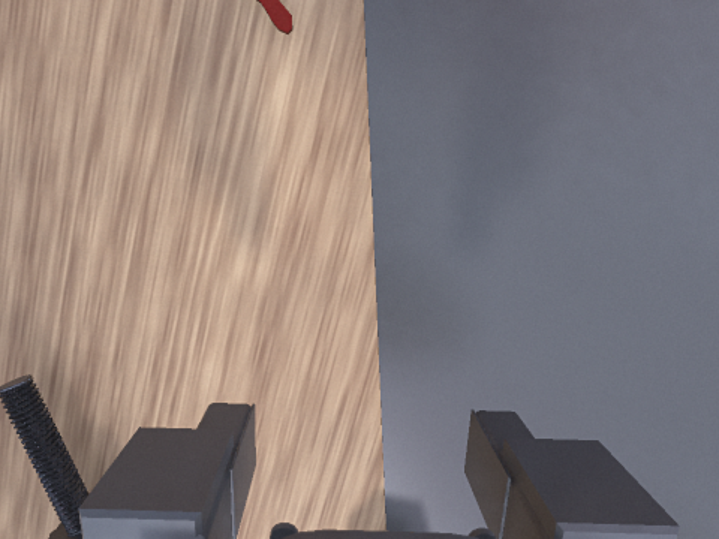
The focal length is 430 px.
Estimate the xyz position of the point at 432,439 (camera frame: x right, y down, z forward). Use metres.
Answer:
(0.030, 0.070, 0.180)

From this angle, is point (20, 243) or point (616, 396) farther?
point (616, 396)

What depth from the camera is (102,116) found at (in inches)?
5.78

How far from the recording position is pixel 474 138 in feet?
0.518

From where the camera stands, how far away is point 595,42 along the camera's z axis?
15.5cm

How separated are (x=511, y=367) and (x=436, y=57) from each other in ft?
0.396

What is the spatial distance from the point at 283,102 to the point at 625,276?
145mm

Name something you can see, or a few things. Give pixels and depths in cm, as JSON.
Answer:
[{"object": "bolt", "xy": [45, 452], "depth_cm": 14.9}]

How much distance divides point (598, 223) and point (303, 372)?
0.415ft

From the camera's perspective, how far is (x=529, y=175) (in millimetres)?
162

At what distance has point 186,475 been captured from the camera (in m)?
0.087

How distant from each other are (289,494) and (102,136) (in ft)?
0.525

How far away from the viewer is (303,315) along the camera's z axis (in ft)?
0.547

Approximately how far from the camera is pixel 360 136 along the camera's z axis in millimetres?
156

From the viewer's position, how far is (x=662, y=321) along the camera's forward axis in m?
0.177

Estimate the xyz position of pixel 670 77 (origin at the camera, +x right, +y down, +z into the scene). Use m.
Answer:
(0.109, -0.068, 0.159)
